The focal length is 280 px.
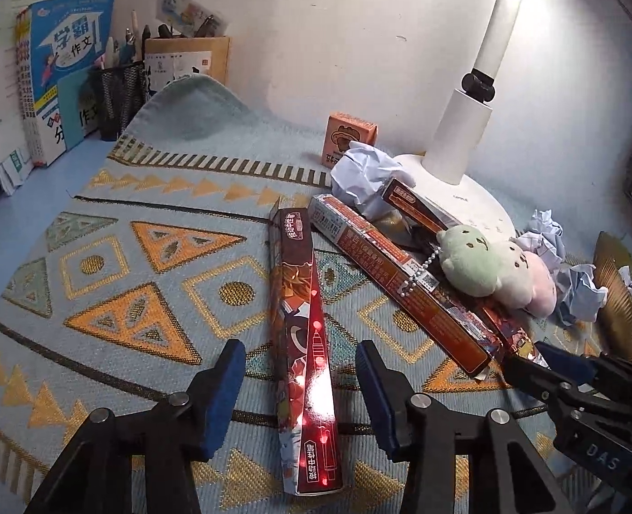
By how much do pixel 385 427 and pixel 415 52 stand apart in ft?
1.179

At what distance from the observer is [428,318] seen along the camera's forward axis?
6.02 inches

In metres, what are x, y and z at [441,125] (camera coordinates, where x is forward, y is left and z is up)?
(0.252, -0.135, 0.140)

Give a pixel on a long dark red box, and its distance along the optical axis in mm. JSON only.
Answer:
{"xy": [303, 349], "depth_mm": 112}

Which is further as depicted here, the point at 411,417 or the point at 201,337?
the point at 201,337

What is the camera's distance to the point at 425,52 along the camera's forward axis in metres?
0.248

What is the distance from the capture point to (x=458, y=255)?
14.8 centimetres

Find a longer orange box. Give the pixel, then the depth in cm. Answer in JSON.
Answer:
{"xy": [396, 281], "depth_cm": 16.3}

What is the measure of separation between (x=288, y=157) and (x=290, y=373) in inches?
8.70

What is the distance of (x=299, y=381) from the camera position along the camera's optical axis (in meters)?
0.103

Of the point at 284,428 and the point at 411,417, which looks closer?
the point at 411,417

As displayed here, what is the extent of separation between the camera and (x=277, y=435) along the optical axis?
0.330ft

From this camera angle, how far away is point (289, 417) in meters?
0.093

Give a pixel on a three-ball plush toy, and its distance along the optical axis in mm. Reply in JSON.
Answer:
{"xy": [496, 271], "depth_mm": 145}

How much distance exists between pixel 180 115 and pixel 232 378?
258 millimetres

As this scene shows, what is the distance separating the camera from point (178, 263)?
0.500 ft

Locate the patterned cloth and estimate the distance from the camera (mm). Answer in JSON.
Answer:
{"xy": [120, 262], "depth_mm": 142}

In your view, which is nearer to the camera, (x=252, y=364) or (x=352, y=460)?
(x=352, y=460)

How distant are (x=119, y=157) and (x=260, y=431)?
0.874 feet

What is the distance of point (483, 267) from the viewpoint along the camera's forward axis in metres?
0.144

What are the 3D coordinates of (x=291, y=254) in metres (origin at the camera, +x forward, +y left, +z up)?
(0.148, 0.013, 0.001)
